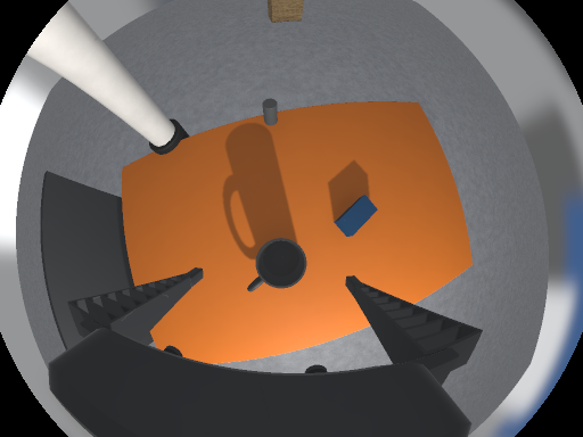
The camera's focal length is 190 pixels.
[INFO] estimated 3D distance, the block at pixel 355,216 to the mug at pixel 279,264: 16.3 centimetres.
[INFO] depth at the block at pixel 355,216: 33.6 centimetres.
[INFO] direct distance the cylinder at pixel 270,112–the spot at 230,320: 41.3 centimetres.
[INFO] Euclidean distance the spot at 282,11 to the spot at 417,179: 203.7 centimetres.
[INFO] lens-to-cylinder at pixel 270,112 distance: 33.6 centimetres.
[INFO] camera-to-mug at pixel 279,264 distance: 34.7 centimetres.
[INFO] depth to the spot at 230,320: 33.2 centimetres.
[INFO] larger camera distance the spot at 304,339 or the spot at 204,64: The spot at 204,64.
